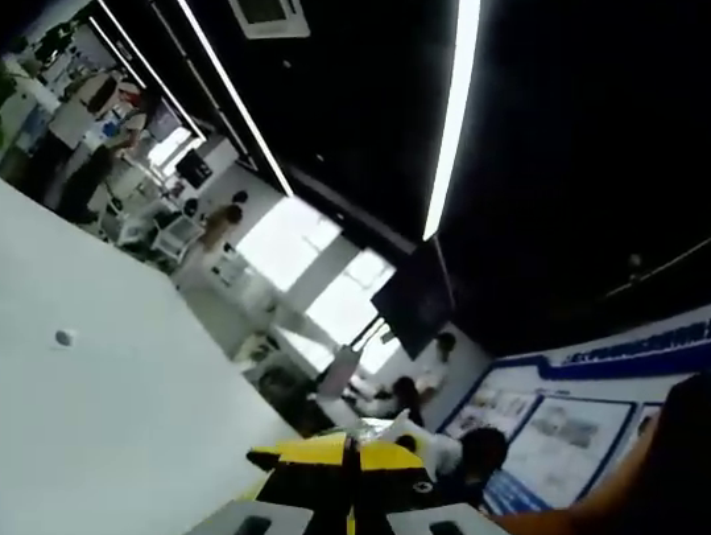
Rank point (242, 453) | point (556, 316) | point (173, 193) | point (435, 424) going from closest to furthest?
1. point (242, 453)
2. point (556, 316)
3. point (173, 193)
4. point (435, 424)

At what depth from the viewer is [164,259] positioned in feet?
8.81

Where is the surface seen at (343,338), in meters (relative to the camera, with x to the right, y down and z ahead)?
(-0.200, 1.197, 4.605)

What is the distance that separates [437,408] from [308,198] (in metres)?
4.54

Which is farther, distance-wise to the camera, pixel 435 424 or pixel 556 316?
pixel 435 424

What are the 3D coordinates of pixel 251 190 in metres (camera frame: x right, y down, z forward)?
(-2.282, -1.746, 5.759)

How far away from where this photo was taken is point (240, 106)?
133.39 inches

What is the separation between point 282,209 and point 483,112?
4619mm

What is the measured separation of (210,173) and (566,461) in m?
4.63

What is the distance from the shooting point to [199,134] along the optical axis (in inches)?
201.81

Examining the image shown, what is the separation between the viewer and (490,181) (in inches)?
83.02

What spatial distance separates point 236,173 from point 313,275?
3261 millimetres

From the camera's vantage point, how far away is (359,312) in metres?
4.77

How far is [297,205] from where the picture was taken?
5.58 meters

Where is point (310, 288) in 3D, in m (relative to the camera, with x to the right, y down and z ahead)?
(-0.801, 0.373, 4.960)

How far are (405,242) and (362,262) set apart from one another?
47.06 inches

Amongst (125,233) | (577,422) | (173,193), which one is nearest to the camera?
(577,422)

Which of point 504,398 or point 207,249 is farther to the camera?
point 207,249

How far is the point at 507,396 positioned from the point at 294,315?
3.57m

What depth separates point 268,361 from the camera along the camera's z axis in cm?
220.0

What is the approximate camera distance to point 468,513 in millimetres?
43

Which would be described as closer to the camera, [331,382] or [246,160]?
[331,382]

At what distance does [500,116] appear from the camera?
151.4 cm
